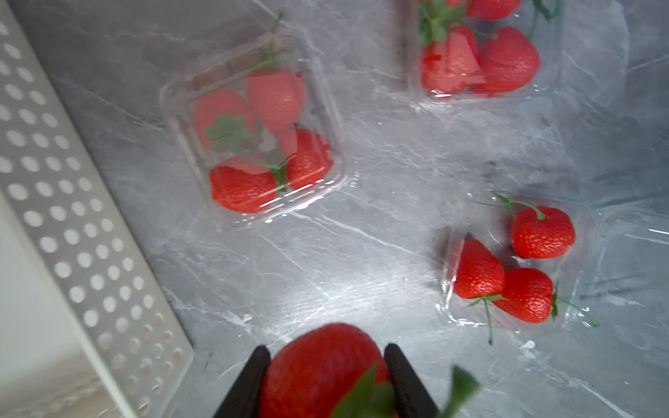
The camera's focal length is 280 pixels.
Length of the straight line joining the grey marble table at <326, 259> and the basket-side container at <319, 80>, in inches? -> Estimated: 5.1 inches.
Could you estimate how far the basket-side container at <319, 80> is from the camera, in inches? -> 8.2 inches from the camera.
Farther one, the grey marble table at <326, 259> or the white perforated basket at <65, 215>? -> The more distant is the grey marble table.
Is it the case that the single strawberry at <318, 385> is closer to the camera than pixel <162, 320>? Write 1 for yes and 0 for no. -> 1
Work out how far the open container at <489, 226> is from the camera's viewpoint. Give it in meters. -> The depth is 0.236 meters.
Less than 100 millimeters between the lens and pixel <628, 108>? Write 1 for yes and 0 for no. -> 0
